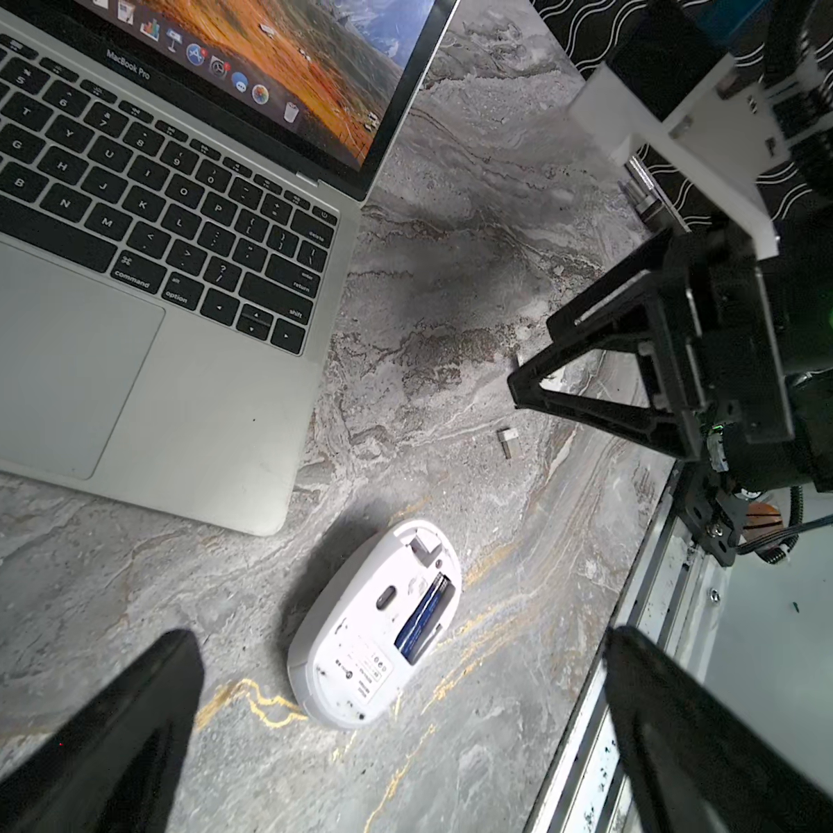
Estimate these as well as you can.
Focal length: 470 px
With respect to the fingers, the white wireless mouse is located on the left.
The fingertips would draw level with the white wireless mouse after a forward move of 9.0 cm.
